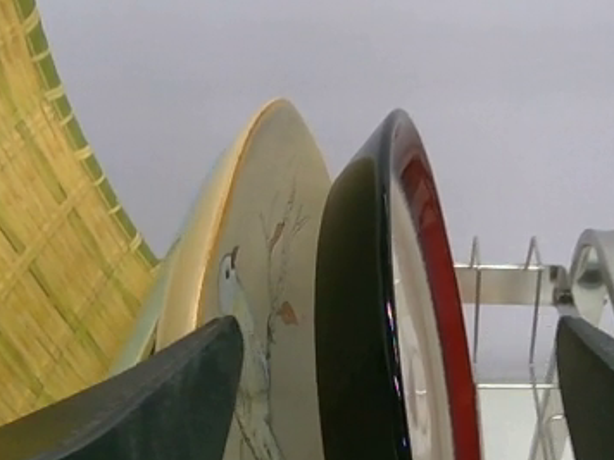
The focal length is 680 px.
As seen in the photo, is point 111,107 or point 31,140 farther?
point 111,107

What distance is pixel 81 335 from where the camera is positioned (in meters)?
0.297

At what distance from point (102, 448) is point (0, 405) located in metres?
0.184

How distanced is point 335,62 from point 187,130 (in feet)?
0.459

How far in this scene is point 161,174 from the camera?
2.037 ft

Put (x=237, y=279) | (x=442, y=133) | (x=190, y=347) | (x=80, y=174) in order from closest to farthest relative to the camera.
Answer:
1. (x=190, y=347)
2. (x=237, y=279)
3. (x=80, y=174)
4. (x=442, y=133)

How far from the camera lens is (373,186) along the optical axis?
175 millimetres

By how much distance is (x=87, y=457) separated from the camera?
84 millimetres

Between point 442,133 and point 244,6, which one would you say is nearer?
point 244,6

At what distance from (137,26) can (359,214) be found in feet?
1.383

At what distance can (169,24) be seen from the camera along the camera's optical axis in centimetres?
53.9

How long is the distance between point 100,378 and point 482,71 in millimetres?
381

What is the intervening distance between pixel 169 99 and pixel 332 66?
13.6cm

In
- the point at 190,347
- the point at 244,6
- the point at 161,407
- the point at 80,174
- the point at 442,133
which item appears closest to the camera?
the point at 161,407

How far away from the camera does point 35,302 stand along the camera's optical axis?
0.275 m

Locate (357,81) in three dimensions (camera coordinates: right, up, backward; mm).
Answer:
(42, 120, -553)

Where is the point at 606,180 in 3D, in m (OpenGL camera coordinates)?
(0.273, 0.046, -0.590)

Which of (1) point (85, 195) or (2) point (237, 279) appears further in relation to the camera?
(1) point (85, 195)

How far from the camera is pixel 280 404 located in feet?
0.804

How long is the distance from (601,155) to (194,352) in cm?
53.9

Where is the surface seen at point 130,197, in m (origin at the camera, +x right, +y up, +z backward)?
(-0.156, 0.029, -0.636)

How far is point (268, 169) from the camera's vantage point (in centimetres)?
24.9

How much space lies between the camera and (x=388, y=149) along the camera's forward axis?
19.1 centimetres
